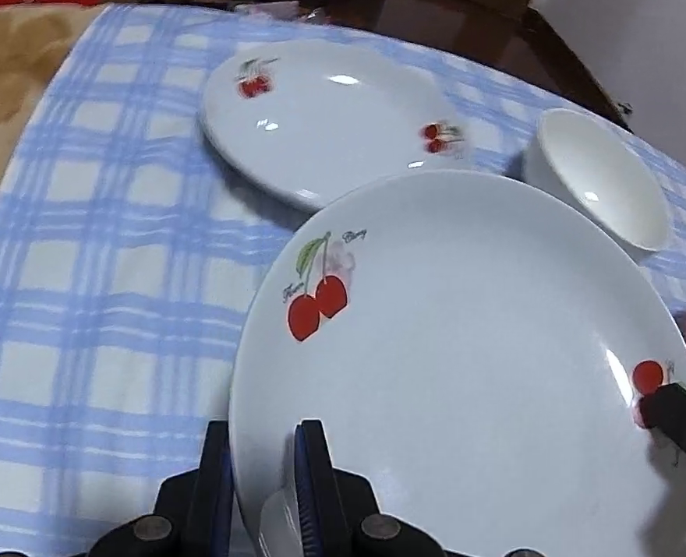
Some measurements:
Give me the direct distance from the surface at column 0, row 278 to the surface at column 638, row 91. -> 190.4 cm.
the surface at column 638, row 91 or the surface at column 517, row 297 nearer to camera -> The surface at column 517, row 297.
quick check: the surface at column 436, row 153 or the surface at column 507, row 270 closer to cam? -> The surface at column 507, row 270.
